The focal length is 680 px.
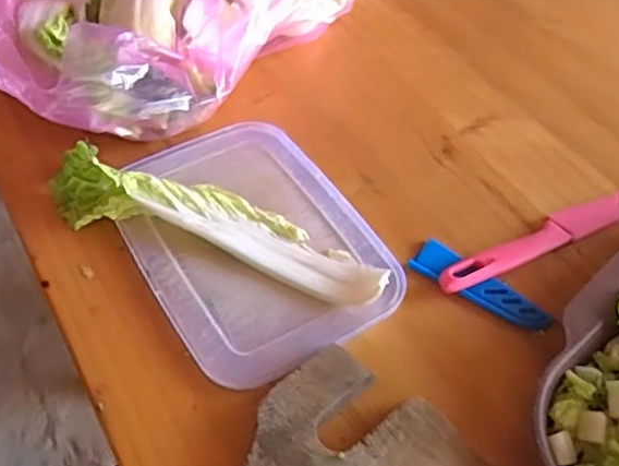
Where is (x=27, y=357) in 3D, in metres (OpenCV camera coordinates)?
(-0.506, 0.223, 1.214)

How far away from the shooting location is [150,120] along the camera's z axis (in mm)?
460

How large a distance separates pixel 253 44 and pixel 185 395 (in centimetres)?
26.6

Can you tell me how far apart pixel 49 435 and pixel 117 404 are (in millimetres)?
900

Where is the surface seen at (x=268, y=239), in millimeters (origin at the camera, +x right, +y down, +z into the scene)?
(-26, 4, 425)

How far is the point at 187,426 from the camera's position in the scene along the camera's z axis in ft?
1.17

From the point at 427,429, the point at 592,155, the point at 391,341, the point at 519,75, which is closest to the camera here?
the point at 427,429

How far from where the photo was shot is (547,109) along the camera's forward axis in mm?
525

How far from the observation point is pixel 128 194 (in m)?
0.44

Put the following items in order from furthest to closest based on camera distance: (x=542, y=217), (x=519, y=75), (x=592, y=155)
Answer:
1. (x=519, y=75)
2. (x=592, y=155)
3. (x=542, y=217)

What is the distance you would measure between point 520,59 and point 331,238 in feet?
0.84

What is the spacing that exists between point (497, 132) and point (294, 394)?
268mm

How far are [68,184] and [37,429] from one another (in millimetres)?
847

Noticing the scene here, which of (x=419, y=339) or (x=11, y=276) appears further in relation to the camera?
(x=11, y=276)

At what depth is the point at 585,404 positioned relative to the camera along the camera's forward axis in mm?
335

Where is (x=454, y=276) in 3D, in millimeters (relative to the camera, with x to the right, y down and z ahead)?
(87, 26, 405)

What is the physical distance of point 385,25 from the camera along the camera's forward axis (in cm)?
58.9

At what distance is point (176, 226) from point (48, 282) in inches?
3.34

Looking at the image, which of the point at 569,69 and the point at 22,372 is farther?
the point at 22,372

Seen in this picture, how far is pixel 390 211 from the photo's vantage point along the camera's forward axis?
1.501 ft

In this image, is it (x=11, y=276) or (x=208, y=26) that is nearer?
(x=208, y=26)

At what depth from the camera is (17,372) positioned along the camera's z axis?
119.5 centimetres

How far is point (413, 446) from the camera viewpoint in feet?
1.09
